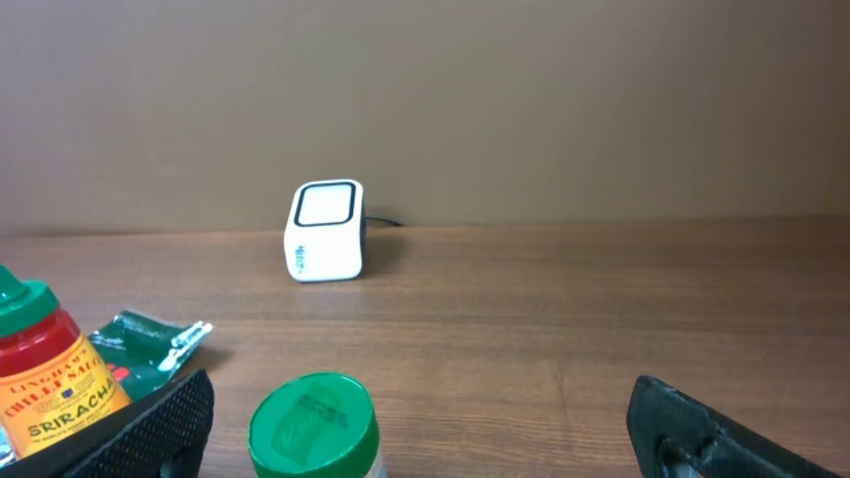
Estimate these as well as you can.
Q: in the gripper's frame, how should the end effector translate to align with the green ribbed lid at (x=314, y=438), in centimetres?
5.3 cm left / 10.6 cm down.
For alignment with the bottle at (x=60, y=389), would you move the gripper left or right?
Left.
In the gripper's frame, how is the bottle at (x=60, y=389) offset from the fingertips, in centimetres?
19.2 cm left / 9.7 cm down / 9.9 cm forward.
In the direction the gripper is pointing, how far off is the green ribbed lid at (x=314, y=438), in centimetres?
7.8 cm.
